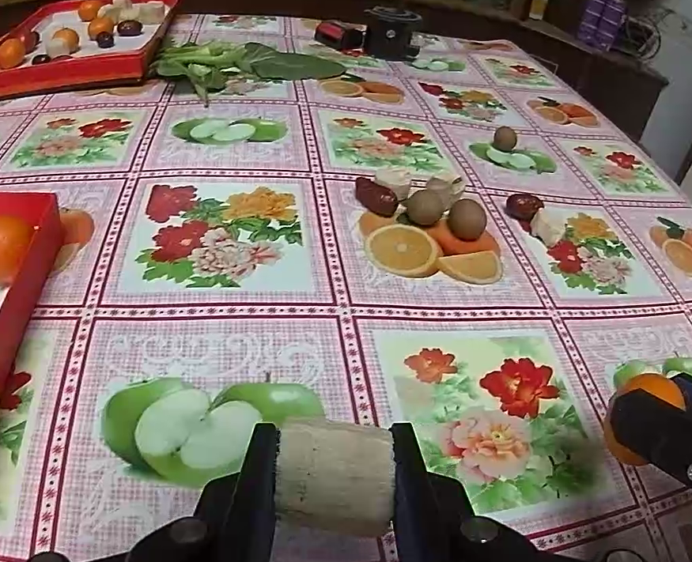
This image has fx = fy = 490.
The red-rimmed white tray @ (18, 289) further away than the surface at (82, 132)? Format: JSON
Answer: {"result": false}
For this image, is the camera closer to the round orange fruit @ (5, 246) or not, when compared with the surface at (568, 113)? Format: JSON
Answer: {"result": true}
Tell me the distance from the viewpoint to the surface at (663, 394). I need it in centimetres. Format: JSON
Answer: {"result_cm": 13.1}
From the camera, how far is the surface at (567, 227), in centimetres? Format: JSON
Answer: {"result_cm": 31.1}
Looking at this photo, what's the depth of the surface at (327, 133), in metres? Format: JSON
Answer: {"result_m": 0.345}
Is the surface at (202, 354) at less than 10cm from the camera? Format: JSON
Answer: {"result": false}
